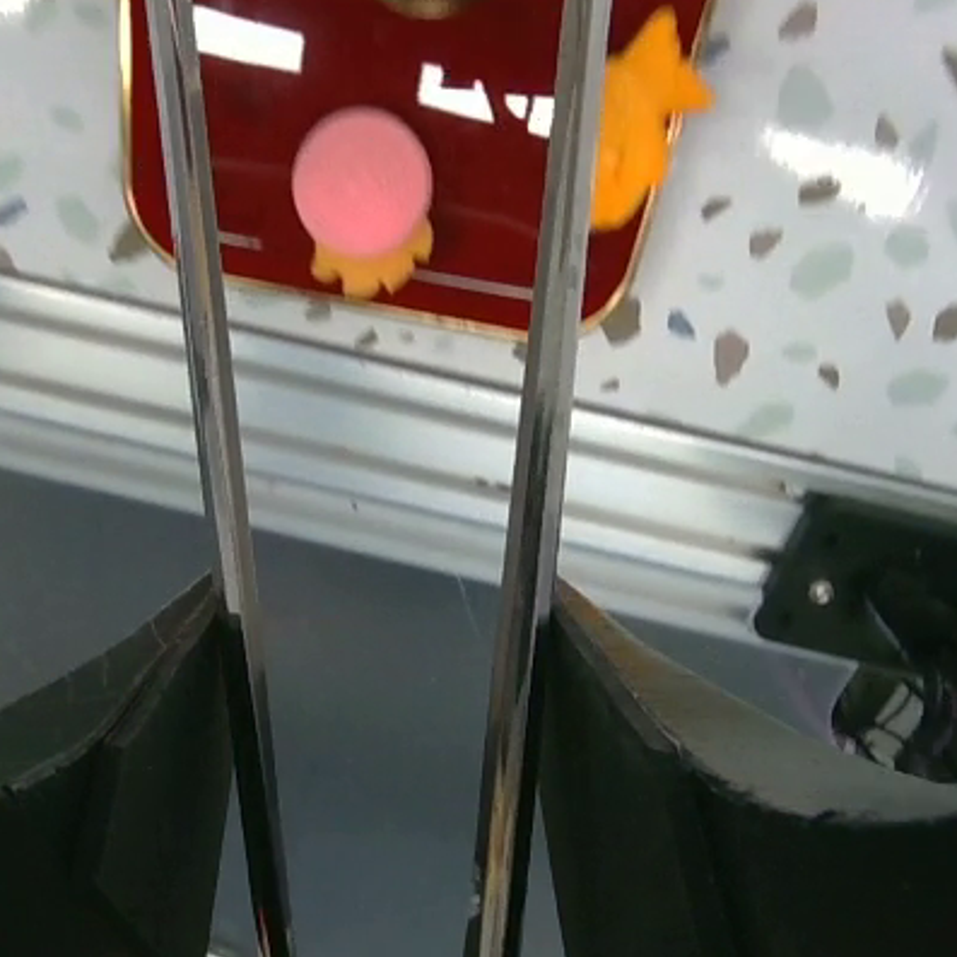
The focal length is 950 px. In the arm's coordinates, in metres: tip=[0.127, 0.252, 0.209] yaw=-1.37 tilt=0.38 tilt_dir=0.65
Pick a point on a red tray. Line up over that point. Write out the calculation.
Red tray: pixel (343, 1)
Where the gripper would land: (488, 235)
Offset right in the image: about -0.047 m
Offset up in the image: about 0.070 m
Image right, in the arm's axes = (cos(yaw), sin(yaw)) = (cos(-1.37), sin(-1.37)) = (0.199, -0.980)
Image up, in the arm's axes = (-sin(yaw), cos(yaw)) = (0.980, 0.199)
Move = offset right * image right + offset up * image up = -0.047 * (0.199, -0.980) + 0.070 * (0.980, 0.199) = (0.059, 0.060) m
Goal = tip + move = (0.127, 0.252) + (0.059, 0.060) = (0.186, 0.312) m
Distance to move = sqrt(0.059^2 + 0.060^2) = 0.084 m
Already lined up (within 0.02 m)? 0.084 >= 0.02, so no
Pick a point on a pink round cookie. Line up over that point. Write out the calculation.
Pink round cookie: pixel (360, 165)
Where the gripper would land: (488, 235)
Offset right in the image: about -0.039 m
Offset up in the image: about 0.024 m
Image right, in the arm's axes = (cos(yaw), sin(yaw)) = (cos(-1.37), sin(-1.37)) = (0.199, -0.980)
Image up, in the arm's axes = (-sin(yaw), cos(yaw)) = (0.980, 0.199)
Move = offset right * image right + offset up * image up = -0.039 * (0.199, -0.980) + 0.024 * (0.980, 0.199) = (0.016, 0.043) m
Goal = tip + move = (0.127, 0.252) + (0.016, 0.043) = (0.143, 0.295) m
Distance to move = sqrt(0.016^2 + 0.043^2) = 0.046 m
Already lined up (within 0.02 m)? 0.046 >= 0.02, so no
